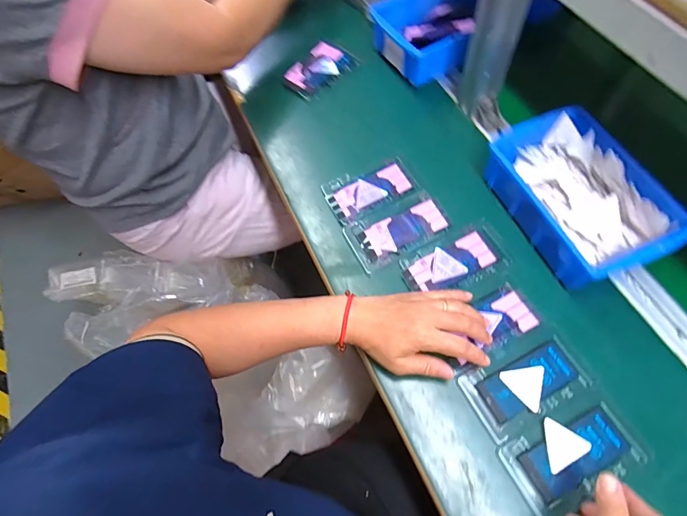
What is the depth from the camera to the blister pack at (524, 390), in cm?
40.2
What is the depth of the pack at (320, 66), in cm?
62.9
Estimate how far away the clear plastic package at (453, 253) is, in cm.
46.1
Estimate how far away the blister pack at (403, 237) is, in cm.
49.0
